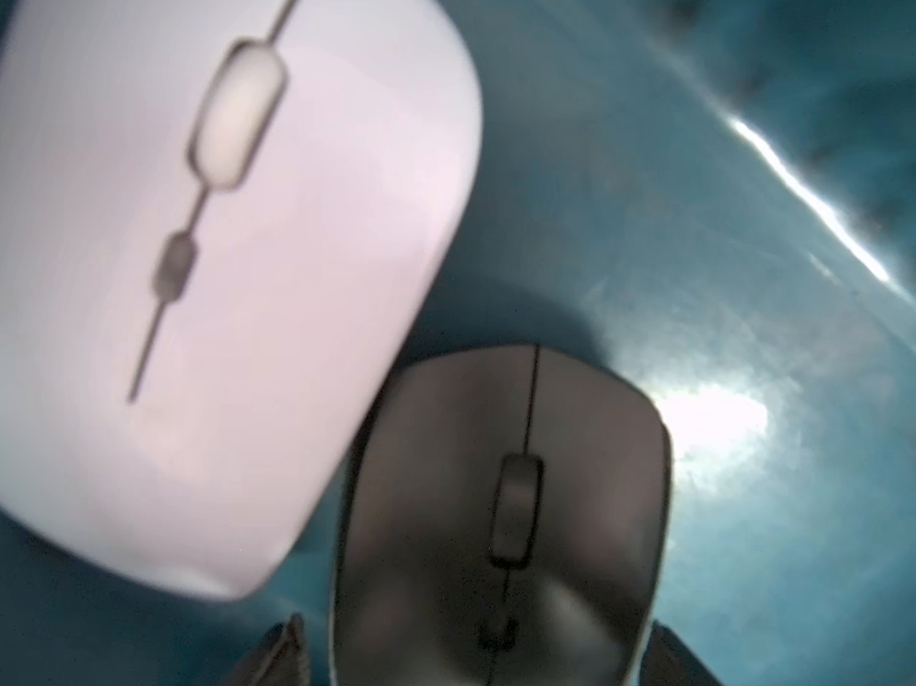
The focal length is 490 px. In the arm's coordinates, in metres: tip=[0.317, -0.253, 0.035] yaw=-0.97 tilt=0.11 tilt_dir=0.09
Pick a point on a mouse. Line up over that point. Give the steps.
Mouse: pixel (219, 176)
Spot straight below the gripper: (469, 650)
Offset right in the image ≈ -0.029 m
Offset up in the image ≈ 0.081 m
Image right, in the arm's axes = (cos(yaw), sin(yaw)) = (cos(-0.97), sin(-0.97)) = (0.565, -0.825)
Image up, in the arm's axes = (-sin(yaw), cos(yaw)) = (0.825, 0.565)
Move = offset right × image right + offset up × image up = -0.029 × (0.565, -0.825) + 0.081 × (0.825, 0.565) = (0.050, 0.070) m
Goal = tip + move = (0.317, -0.253) + (0.050, 0.070) = (0.367, -0.183) m
Length of the move = √(0.050² + 0.070²) = 0.086 m
Lined up before the move (within 0.02 m)? 0.086 ≥ 0.02, so no
